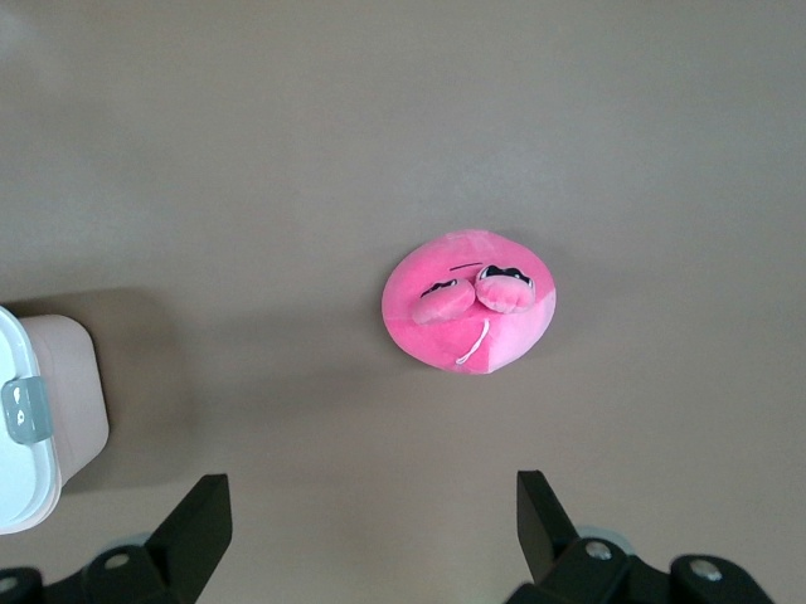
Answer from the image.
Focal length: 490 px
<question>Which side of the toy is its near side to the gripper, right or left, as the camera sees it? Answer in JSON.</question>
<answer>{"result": "left"}</answer>
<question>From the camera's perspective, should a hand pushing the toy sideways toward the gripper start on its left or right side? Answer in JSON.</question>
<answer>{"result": "right"}</answer>
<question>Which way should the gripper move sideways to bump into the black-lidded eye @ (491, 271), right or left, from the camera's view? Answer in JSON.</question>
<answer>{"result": "right"}</answer>
